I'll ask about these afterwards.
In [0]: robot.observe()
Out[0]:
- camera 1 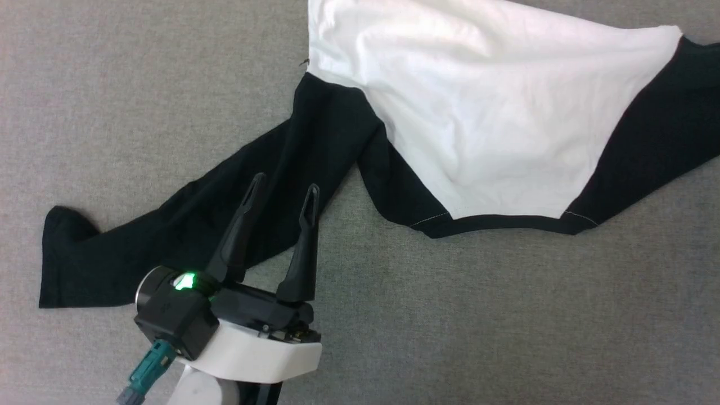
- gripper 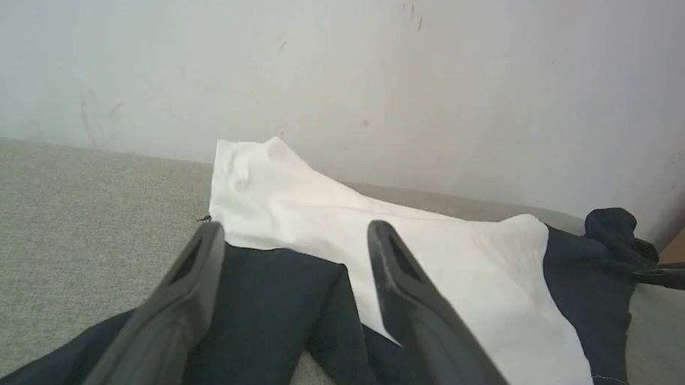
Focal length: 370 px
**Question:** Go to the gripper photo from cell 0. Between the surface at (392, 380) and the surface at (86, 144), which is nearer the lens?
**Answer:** surface at (392, 380)

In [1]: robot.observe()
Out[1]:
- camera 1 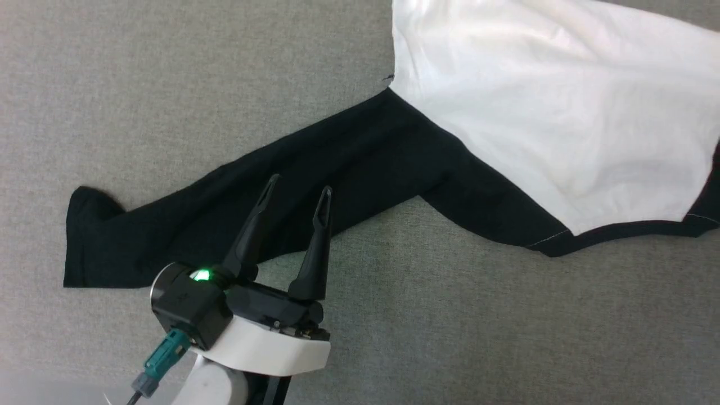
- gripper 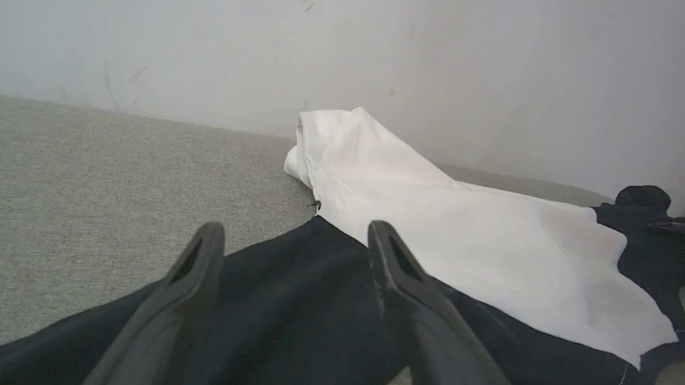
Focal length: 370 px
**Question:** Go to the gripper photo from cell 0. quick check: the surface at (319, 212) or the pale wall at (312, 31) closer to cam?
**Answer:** surface at (319, 212)

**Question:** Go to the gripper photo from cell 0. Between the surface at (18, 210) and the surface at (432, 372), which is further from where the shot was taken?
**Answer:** surface at (18, 210)

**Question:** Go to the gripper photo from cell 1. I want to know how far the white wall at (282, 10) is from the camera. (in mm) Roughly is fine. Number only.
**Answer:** 448

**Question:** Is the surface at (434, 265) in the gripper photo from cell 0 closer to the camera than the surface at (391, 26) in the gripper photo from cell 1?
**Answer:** yes

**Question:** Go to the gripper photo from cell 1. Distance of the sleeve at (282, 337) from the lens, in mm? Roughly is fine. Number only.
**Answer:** 183

